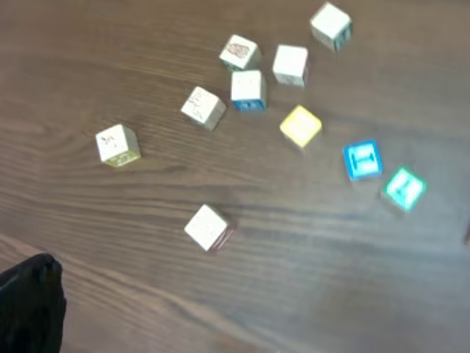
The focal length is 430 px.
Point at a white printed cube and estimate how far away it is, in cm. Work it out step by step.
Location: (203, 108)
Edges: (188, 97), (219, 118)
Span in the image = sqrt((219 - 188)**2 + (118 - 97)**2) = 37 px
Real span ~ 3.7 cm
Distance from the camera = focal length * real span / span in the image = 430 * 3.7 / 37 = 43.0 cm
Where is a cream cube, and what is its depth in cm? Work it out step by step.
Location: (241, 53)
Edges: (226, 46), (255, 64)
Span in the image = sqrt((255 - 226)**2 + (64 - 46)**2) = 34 px
Real span ~ 3.6 cm
Distance from the camera = focal length * real span / span in the image = 430 * 3.6 / 34 = 45.5 cm
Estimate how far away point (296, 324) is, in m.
0.377
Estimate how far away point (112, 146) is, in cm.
43.3
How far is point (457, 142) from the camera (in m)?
0.407
